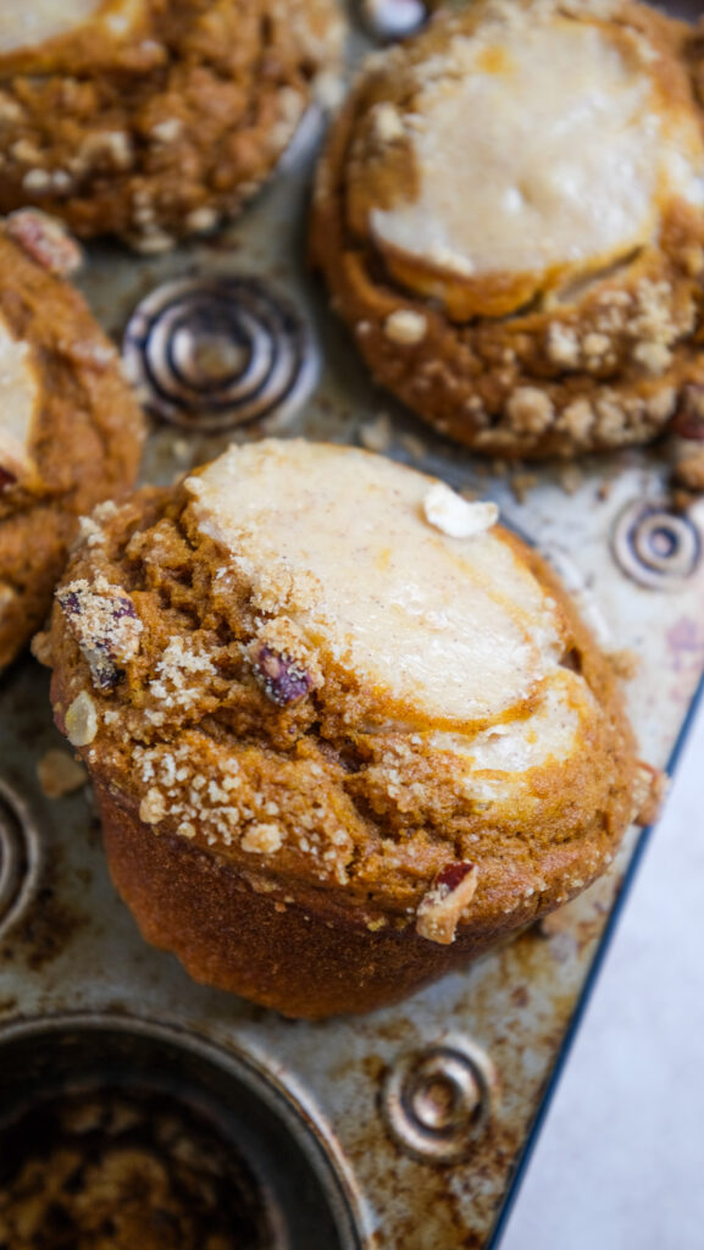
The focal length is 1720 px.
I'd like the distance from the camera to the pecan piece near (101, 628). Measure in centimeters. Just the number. 23
